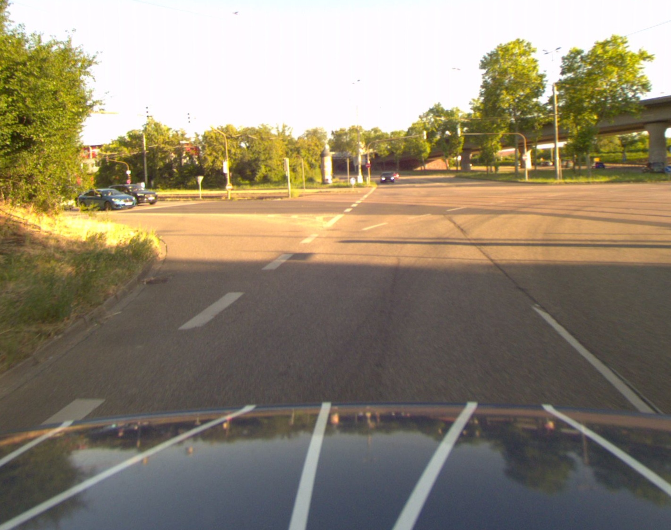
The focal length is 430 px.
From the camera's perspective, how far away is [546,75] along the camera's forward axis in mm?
48676

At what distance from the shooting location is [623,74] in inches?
1833

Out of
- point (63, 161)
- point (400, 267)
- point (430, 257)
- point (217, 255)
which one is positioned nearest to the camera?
point (400, 267)

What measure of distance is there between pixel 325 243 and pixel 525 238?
4757 mm

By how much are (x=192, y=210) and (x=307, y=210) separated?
8.20 m

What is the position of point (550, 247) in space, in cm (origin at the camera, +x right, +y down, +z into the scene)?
(424, -40, 868)

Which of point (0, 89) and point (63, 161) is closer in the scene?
point (0, 89)

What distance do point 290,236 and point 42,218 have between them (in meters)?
8.10

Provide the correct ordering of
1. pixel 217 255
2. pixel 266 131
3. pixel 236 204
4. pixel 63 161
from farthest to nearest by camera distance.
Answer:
pixel 266 131 > pixel 236 204 > pixel 63 161 > pixel 217 255

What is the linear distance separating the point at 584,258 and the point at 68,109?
11303mm

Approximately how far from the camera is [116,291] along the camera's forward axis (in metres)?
6.66

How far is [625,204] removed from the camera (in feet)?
53.3

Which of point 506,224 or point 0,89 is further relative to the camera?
point 506,224

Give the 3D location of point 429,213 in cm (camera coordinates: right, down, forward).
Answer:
(355, -202, 1642)

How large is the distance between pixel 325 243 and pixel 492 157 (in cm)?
6541

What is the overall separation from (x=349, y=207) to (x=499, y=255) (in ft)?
44.5

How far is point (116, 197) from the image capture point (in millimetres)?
27242

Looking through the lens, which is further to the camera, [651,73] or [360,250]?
[651,73]

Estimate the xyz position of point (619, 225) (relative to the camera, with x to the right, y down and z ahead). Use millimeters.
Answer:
(7238, -1064, 11127)

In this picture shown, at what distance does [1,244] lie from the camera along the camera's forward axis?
27.5ft

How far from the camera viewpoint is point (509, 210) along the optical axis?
16.2 metres

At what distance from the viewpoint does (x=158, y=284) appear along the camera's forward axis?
776cm

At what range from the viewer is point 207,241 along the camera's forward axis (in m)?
12.5
